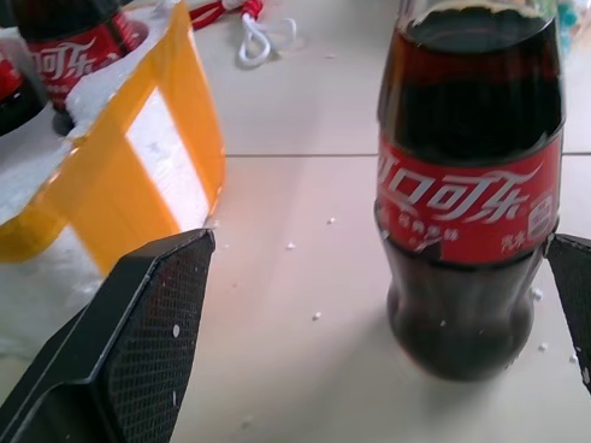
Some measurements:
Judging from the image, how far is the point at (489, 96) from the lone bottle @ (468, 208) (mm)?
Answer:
29
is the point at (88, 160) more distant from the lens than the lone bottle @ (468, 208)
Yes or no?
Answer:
yes
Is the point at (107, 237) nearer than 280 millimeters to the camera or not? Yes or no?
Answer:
yes
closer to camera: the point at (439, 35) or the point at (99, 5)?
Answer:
point at (439, 35)
